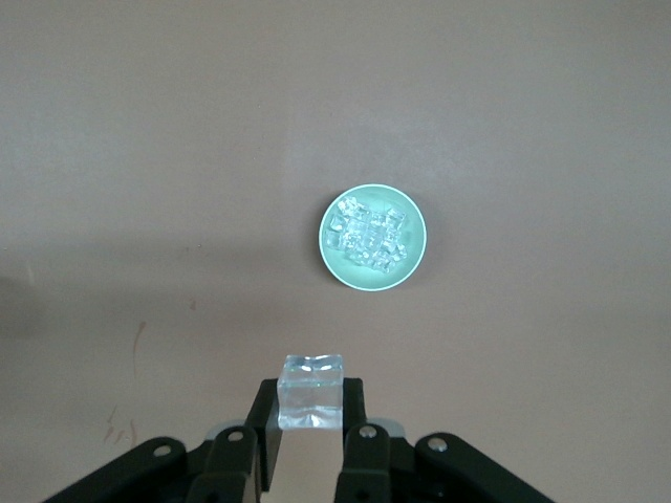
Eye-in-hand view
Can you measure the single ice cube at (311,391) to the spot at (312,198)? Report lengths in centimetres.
42.5
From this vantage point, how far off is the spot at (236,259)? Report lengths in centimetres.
55.8
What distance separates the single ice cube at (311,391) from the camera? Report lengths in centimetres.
14.4
